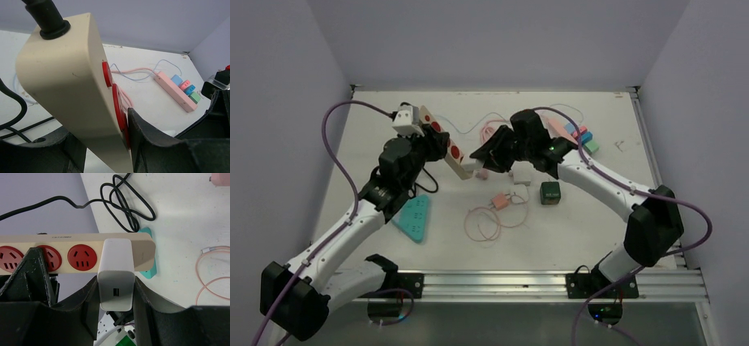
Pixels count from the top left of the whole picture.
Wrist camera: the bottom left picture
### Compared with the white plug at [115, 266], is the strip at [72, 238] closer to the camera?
No

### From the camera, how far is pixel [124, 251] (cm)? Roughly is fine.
Around 14 centimetres

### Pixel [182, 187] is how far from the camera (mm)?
Around 257 millimetres

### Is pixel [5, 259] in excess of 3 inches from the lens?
Yes

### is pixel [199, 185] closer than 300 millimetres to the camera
Yes

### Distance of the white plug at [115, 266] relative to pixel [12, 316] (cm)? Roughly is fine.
Around 9 centimetres

